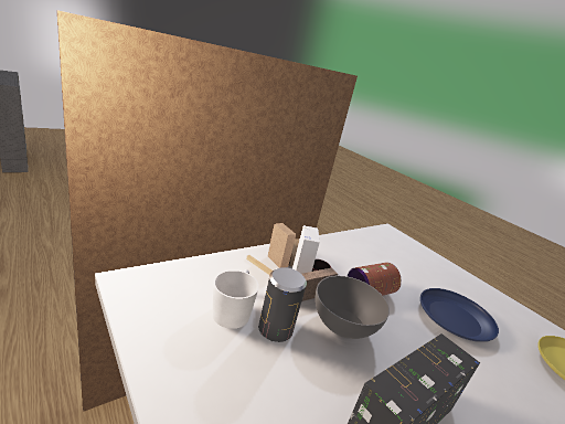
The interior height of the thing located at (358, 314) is 62 millimetres.
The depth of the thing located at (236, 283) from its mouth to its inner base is 66 millimetres.
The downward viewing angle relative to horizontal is 24°.
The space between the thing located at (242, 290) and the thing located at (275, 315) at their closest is 16 millimetres.
